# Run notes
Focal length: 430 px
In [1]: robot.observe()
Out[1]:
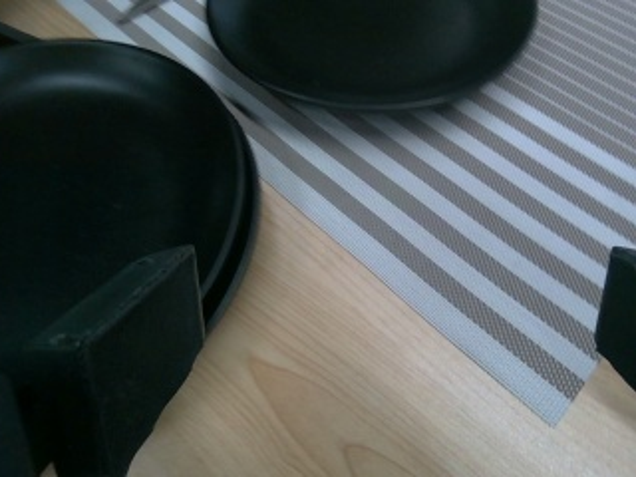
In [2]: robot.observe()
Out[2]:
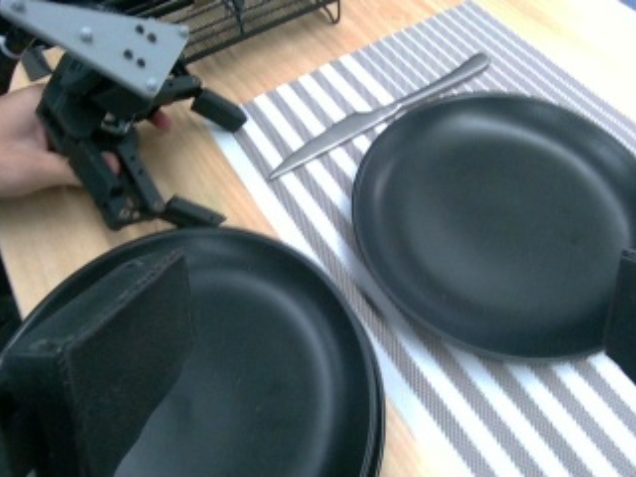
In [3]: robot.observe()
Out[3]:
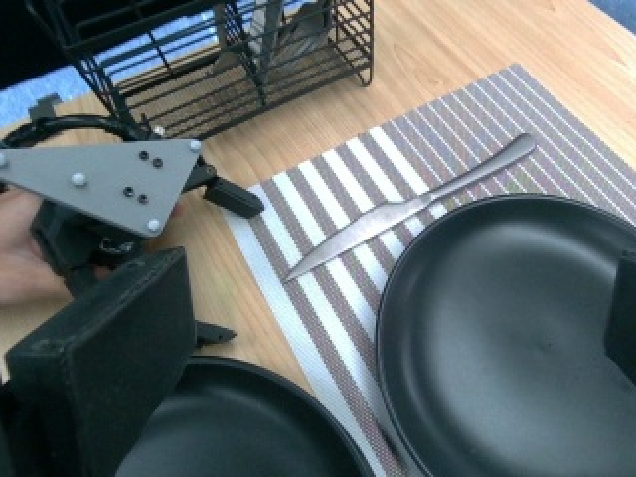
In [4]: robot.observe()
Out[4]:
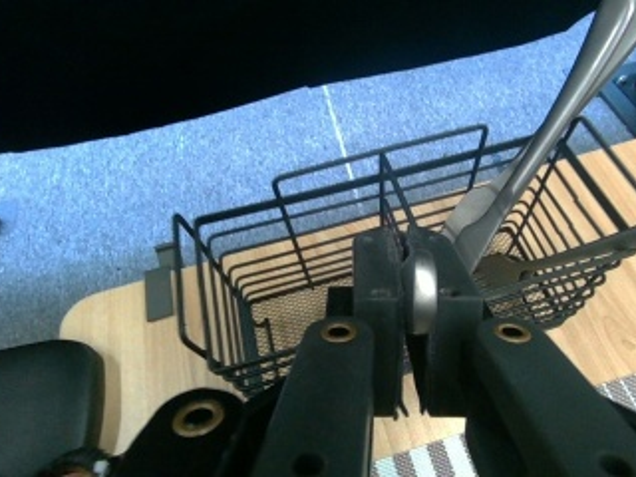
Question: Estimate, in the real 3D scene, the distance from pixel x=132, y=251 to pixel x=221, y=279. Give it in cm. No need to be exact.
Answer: 100

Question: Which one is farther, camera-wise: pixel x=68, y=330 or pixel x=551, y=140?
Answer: pixel x=68, y=330

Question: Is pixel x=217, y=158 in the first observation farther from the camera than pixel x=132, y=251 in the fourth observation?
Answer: no

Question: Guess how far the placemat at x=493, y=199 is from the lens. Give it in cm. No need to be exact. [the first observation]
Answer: 23

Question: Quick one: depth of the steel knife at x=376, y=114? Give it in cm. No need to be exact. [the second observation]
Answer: 37

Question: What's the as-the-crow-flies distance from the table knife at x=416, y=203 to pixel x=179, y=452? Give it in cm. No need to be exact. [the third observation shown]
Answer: 23

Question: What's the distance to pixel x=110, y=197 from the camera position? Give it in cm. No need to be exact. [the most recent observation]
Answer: 128

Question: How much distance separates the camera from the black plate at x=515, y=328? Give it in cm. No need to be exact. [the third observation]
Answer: 27

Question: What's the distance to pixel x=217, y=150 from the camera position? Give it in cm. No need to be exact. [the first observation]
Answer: 22

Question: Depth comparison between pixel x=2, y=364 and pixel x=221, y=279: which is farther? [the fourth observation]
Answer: pixel x=2, y=364

